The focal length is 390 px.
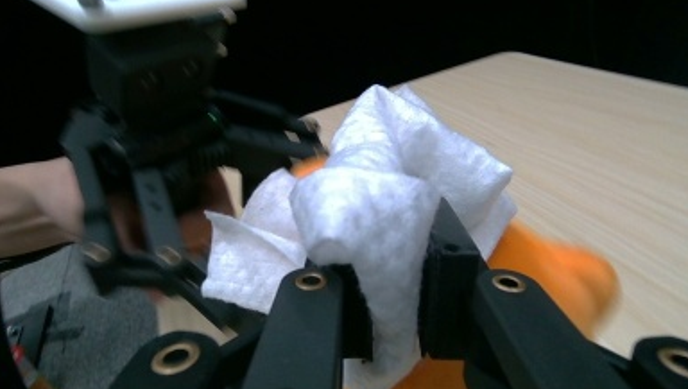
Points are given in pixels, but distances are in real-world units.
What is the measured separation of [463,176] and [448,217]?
15mm

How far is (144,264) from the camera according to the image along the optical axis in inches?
5.20

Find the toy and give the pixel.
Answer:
(549,271)

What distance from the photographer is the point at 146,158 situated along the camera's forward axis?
159 millimetres

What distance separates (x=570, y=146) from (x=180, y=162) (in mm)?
369

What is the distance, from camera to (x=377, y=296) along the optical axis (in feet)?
0.25

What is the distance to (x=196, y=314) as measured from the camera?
0.900ft

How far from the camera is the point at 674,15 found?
1217mm

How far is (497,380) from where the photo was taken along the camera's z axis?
67 mm

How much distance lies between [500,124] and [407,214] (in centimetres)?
41.3

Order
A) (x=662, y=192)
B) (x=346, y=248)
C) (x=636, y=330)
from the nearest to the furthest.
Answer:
(x=346, y=248) < (x=636, y=330) < (x=662, y=192)

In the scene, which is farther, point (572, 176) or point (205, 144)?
point (572, 176)

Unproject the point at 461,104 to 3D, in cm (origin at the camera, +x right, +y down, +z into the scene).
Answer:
(15.4, -11.7, 50.7)

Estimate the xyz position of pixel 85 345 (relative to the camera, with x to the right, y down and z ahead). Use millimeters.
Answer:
(-759, 442, 1146)

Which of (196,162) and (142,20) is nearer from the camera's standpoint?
(142,20)

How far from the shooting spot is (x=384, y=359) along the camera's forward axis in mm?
84

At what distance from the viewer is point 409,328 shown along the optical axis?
3.23 inches

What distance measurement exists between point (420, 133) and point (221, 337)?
8.54 inches
